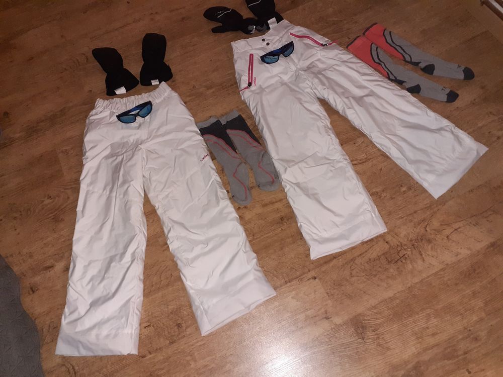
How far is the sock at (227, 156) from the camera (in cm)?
126.2
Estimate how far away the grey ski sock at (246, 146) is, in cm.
126.9
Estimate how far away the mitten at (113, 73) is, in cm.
143.7
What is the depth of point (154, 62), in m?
1.42
